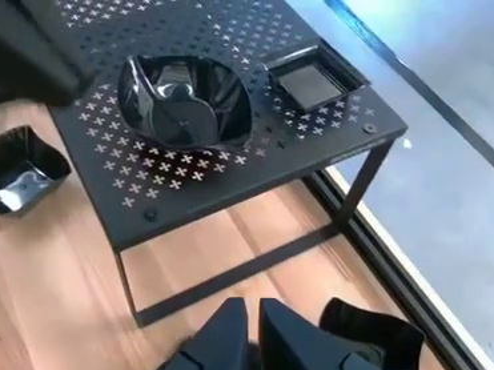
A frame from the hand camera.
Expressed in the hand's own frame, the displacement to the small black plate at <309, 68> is 0.060 m to the right, 0.063 m up and 0.259 m forward.
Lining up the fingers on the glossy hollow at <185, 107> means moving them 0.030 m to the left and 0.038 m up.
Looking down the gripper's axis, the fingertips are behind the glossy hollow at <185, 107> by 0.195 m.
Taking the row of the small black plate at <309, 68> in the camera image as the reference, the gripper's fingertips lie below it.
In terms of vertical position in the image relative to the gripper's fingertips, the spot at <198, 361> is further down.
